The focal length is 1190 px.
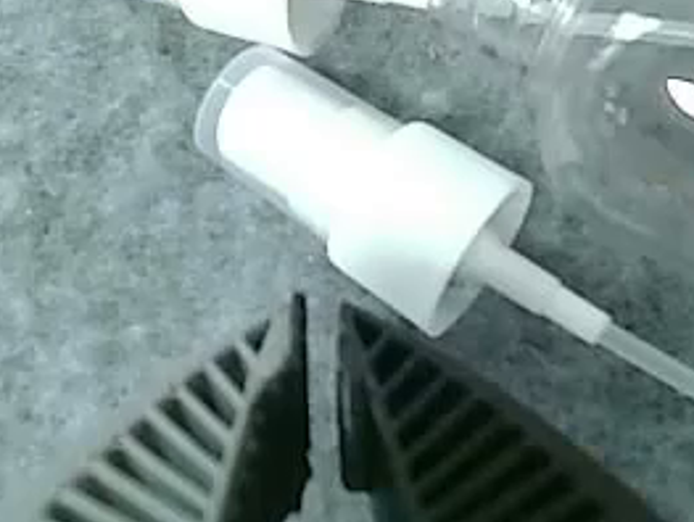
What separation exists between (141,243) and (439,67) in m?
0.055

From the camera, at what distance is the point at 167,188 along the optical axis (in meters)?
0.190

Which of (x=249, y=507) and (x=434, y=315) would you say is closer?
(x=249, y=507)

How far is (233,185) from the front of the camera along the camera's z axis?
0.191 m

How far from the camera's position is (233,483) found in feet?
0.353

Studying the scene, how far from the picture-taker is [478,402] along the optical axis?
0.119 m

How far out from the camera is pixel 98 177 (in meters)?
0.193

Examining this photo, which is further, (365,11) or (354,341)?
(365,11)

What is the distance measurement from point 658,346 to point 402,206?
43 mm

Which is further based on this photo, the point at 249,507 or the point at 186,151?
the point at 186,151

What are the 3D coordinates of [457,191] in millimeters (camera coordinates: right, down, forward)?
(15, -10, 161)

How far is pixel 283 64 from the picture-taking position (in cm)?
18.2

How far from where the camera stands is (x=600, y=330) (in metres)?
0.162

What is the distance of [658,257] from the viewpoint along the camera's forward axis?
17.2cm

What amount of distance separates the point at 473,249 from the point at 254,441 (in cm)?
5.6

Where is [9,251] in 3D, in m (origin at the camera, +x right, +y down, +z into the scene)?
(-0.053, -0.002, 0.194)

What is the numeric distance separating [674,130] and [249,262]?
0.225 feet

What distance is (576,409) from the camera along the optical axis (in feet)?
0.562

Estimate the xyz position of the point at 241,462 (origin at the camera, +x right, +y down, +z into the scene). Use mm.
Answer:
(-10, 18, 111)

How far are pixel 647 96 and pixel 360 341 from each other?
0.058 metres
